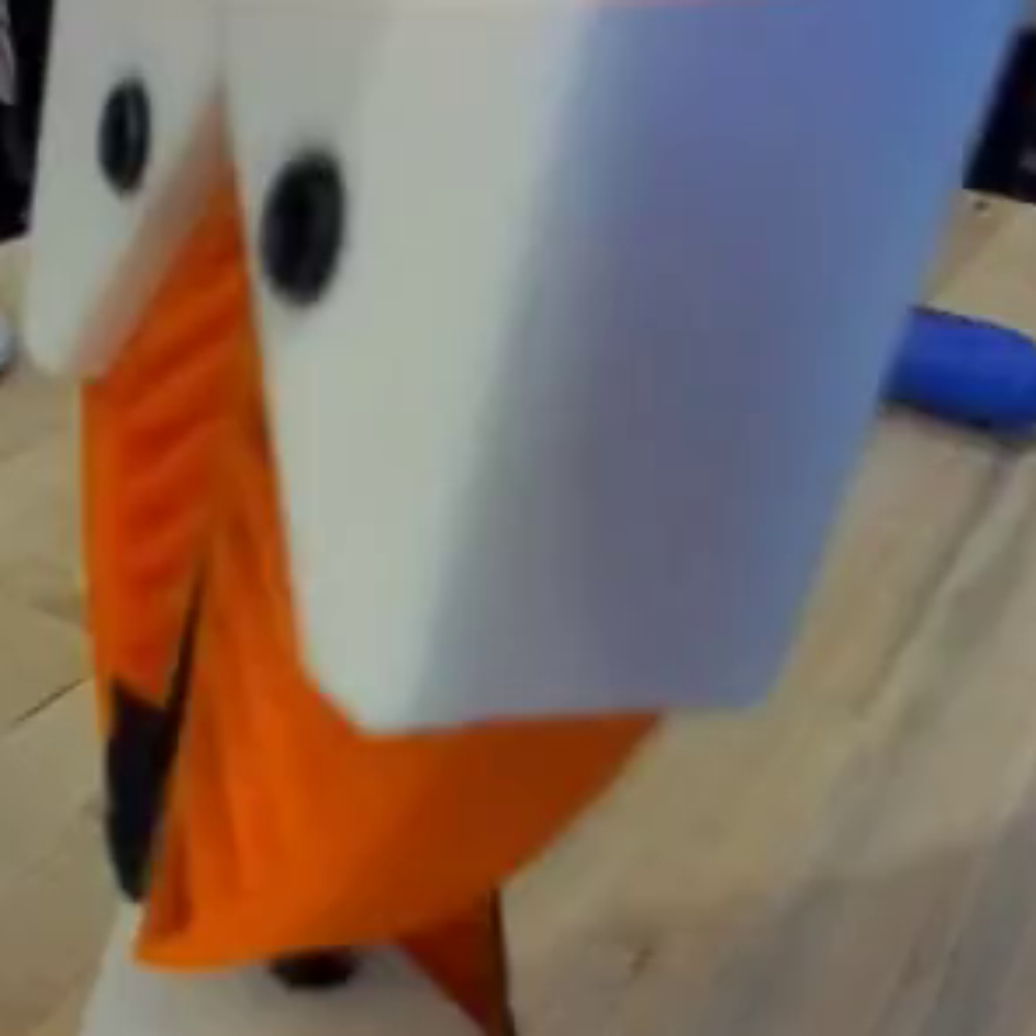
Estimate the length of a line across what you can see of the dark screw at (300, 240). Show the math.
True span ≈ 1.1 cm
Edges: (292, 302), (313, 153)
Apparent span = √((313 - 292)² + (302 - 153)²) = 150 px
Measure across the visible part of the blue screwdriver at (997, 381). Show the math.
True span ≈ 4.5 cm
Edges: (985, 429), (1010, 331)
Apparent span = √((1010 - 985)² + (429 - 331)²) = 101 px
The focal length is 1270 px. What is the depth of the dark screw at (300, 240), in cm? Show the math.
Distance = focal length · true span / apparent span = 1270 · 1.1 / 150 = 9.3 cm
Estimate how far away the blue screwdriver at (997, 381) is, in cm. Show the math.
Distance = focal length · true span / apparent span = 1270 · 4.5 / 101 = 56.6 cm
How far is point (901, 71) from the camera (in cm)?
8.3
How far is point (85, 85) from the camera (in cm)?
14.5
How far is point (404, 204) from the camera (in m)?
0.088
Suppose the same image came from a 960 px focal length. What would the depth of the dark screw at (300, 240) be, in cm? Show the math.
Distance = focal length · true span / apparent span = 960 · 1.1 / 150 = 7.0 cm
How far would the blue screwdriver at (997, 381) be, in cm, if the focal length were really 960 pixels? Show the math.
Distance = focal length · true span / apparent span = 960 · 4.5 / 101 = 42.8 cm
